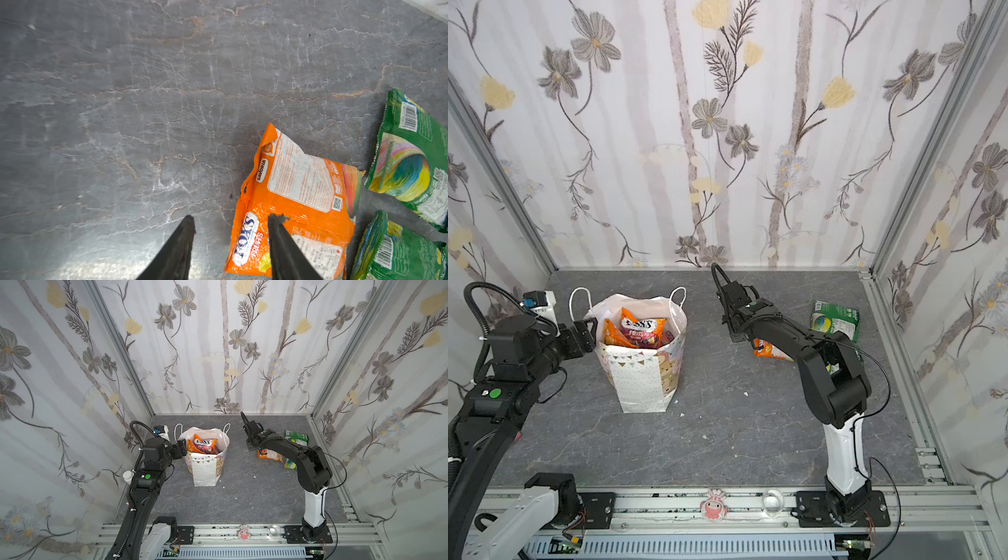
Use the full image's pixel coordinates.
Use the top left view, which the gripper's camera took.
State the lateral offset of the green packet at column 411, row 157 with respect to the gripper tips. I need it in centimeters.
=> 21.7 cm right to line up with the green packet at column 411, row 157.
